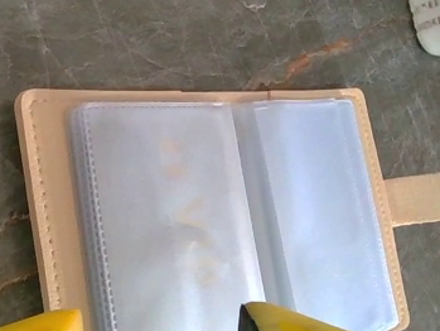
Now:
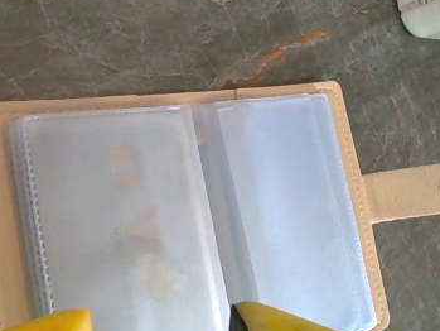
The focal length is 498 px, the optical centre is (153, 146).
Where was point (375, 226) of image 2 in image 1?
[395, 229]
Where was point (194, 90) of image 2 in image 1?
[231, 90]
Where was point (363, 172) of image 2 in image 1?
[384, 176]
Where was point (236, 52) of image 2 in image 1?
[268, 57]
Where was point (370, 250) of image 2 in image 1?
[391, 252]
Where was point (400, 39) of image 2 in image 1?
[414, 53]
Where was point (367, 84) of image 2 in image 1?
[385, 93]
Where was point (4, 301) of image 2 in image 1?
[64, 279]
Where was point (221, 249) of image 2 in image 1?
[258, 241]
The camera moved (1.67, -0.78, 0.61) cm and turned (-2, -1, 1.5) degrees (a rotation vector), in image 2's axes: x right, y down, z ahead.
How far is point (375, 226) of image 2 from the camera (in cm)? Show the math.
Match in image 1: (395, 229)
Lens distortion: small
With the camera's turn undone = (395, 229) rotated by (2, 1, -1.5) degrees = (406, 205)
Shift in x = 406 - 375 = 31 px
Pixels from centre = 406 - 153 = 253 px
Depth = (focal length * move right - pixels from centre * move ahead) / shift = (498 * 1.67 - 253 * 0.61) / 31 = (831.66 - 154.33) / 31 = 677.33 / 31 = 21.8 cm
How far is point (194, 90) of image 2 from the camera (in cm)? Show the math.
Match in image 1: (231, 90)
Lens distortion: small
With the camera's turn undone = (231, 90) rotated by (2, 1, -1.5) degrees = (239, 70)
Shift in x = 239 - 194 = 45 px
Pixels from centre = 239 - 153 = 86 px
Depth = (focal length * move right - pixels from centre * move ahead) / shift = (498 * 1.67 - 86 * 0.61) / 45 = (831.66 - 52.46) / 45 = 779.2 / 45 = 17.3 cm
